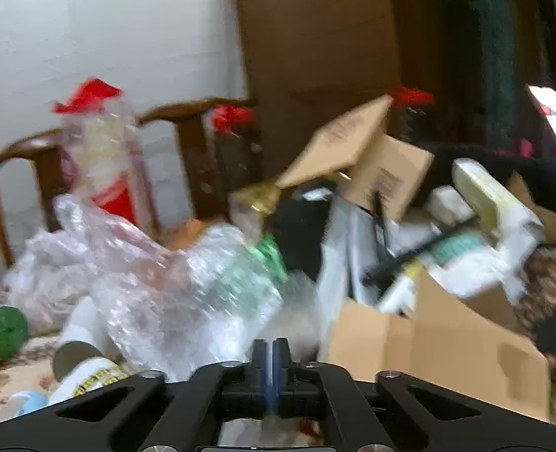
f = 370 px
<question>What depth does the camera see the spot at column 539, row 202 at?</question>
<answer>Maybe 287 millimetres.</answer>
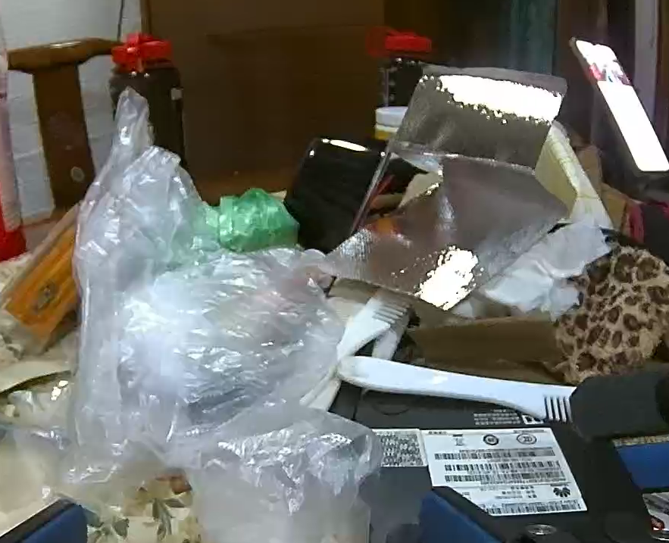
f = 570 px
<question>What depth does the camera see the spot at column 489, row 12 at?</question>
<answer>Maybe 1026 millimetres.</answer>
